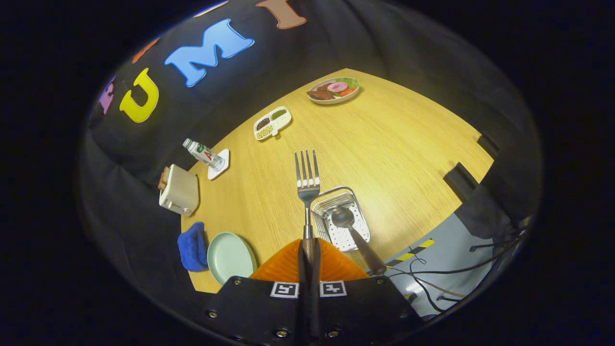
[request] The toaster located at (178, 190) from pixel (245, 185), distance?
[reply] 31.2 centimeters
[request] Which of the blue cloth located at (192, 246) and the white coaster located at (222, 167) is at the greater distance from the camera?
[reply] the white coaster
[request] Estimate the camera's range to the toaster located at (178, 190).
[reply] 45.4 centimeters
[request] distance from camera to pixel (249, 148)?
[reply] 55.9 centimeters
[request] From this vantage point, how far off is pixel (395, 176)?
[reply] 27.9 centimeters
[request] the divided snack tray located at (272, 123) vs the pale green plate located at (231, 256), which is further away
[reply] the divided snack tray
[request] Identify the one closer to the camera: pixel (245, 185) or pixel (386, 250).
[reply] pixel (386, 250)
